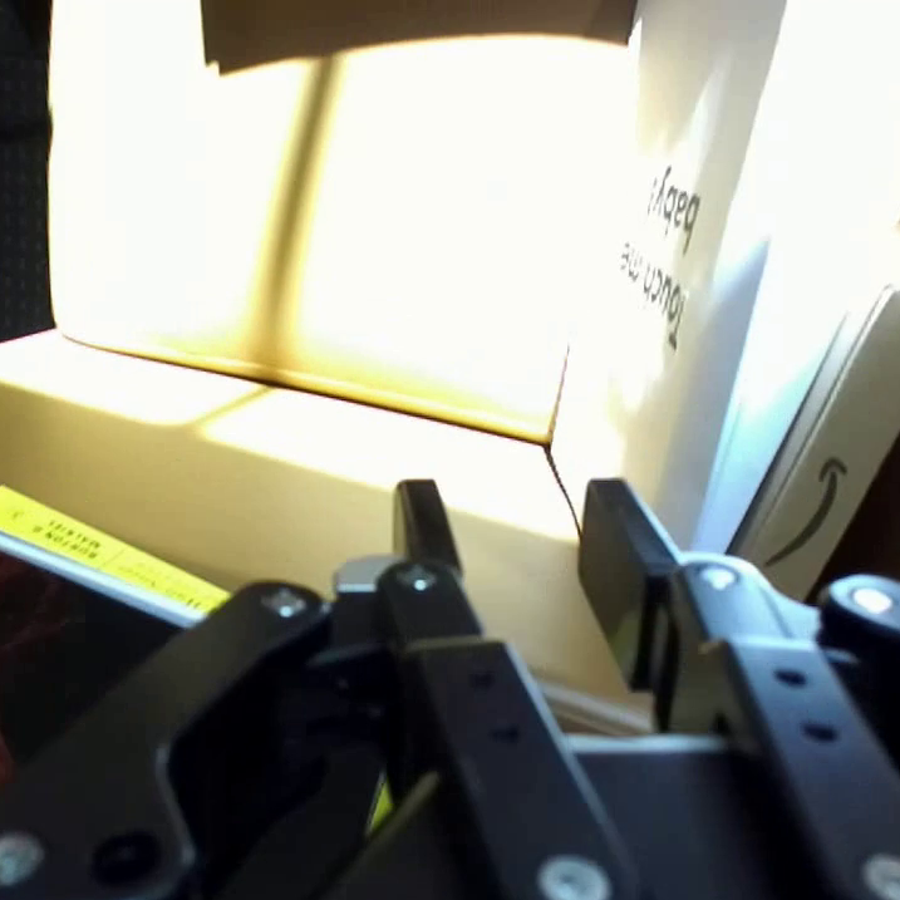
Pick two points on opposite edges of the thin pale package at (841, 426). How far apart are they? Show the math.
Real span: about 3.2 cm
Endpoints: (804, 405), (889, 453)
Apparent span = sqrt((889 - 804)^2 + (453 - 405)^2) = 98 px
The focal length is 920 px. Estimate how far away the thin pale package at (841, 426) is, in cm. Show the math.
Distance from the camera = focal length * real span / apparent span = 920 * 3.2 / 98 = 30.0 cm
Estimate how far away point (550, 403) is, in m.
0.576
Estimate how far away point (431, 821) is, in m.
0.086
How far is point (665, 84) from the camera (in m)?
0.400
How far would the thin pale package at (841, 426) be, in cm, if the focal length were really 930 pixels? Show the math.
Distance from the camera = focal length * real span / apparent span = 930 * 3.2 / 98 = 30.4 cm
